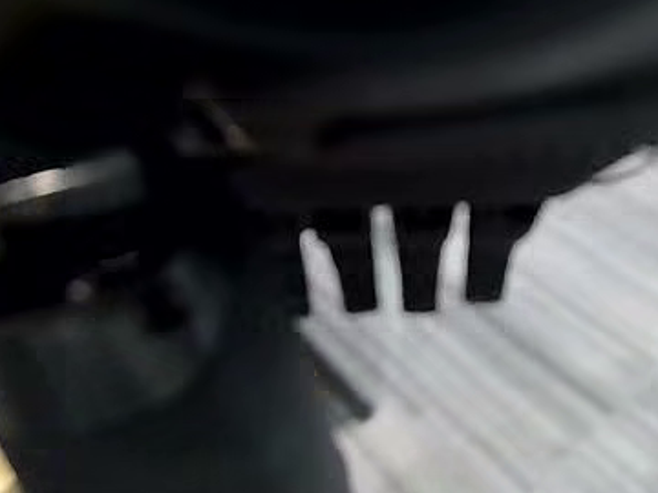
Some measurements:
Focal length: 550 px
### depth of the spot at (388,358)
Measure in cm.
About 65.3 centimetres

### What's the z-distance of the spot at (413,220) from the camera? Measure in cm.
About 10.0 centimetres

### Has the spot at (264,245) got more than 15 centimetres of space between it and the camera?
Nope

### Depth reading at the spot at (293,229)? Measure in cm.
About 7.8 centimetres

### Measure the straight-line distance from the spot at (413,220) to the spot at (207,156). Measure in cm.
About 4.6 centimetres

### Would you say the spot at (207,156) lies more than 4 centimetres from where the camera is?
Yep

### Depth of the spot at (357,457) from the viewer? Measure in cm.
About 60.2 centimetres

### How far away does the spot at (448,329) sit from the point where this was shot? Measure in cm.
About 63.8 centimetres

